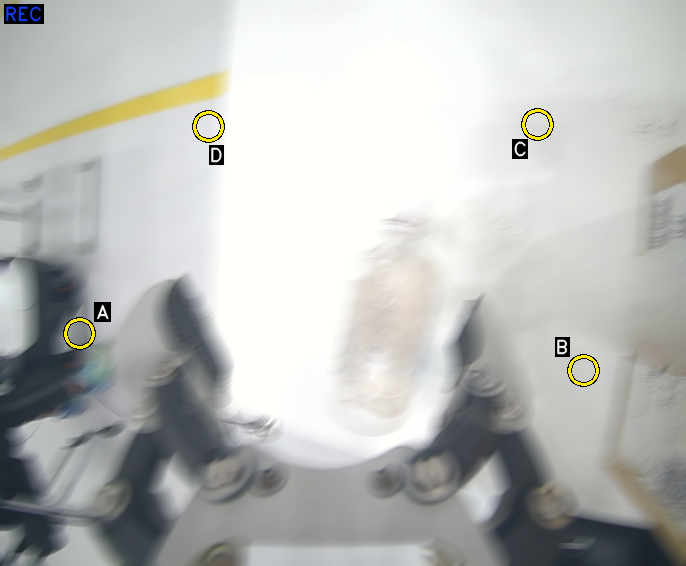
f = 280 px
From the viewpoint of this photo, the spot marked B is 0.216 m away.
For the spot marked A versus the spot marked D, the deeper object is the spot marked A.
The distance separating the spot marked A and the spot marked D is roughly 1.283 m.
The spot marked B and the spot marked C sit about 0.201 m from each other.
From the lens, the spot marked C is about 0.220 m away.
